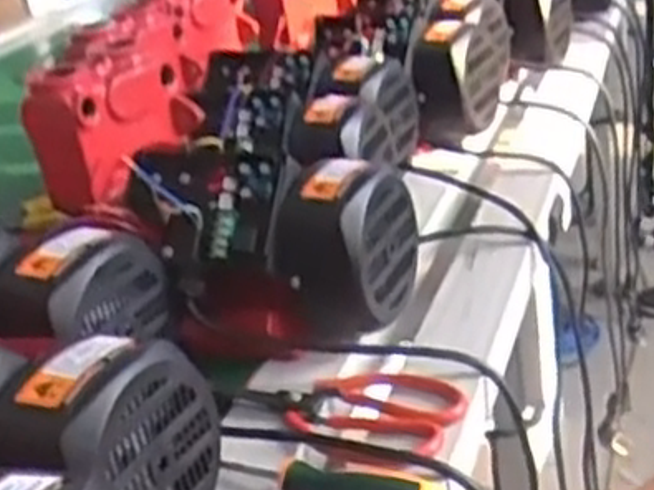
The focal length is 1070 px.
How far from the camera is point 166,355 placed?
578 millimetres

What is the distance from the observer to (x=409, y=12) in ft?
3.92

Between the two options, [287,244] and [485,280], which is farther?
[485,280]

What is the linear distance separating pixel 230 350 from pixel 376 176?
6.26 inches

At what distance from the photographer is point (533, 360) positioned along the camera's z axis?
3.795 feet

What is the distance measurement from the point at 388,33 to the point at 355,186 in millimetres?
427

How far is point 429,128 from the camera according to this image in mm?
1106

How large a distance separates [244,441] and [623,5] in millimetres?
1224

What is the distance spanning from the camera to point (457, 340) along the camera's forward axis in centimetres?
94.4

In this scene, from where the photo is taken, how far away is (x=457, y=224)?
0.99 metres

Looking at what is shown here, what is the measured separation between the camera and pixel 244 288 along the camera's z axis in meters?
0.75

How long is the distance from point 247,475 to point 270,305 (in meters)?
0.14

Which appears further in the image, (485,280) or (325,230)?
(485,280)

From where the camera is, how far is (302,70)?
104.5 cm

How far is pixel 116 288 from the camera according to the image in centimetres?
73.1

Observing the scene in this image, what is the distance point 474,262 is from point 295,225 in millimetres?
218

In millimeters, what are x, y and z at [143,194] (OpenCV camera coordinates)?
(-125, -34, 785)

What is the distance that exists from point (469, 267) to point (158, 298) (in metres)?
0.28

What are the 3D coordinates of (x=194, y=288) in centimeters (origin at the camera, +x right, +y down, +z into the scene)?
(-8.7, 3.1, 75.1)

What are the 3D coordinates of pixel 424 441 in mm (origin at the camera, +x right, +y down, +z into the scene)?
(60, 120, 644)
